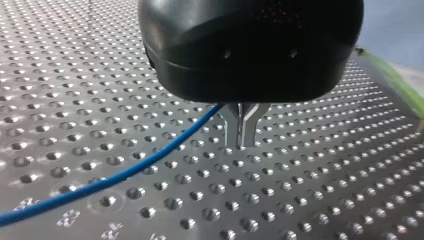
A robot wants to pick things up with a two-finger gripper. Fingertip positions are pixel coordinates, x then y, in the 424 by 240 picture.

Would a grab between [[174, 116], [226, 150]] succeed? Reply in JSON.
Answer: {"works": true}

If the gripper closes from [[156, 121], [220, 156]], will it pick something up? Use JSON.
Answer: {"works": false, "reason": "slips"}

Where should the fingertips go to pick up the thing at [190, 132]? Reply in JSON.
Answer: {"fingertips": [[135, 138], [227, 132]]}

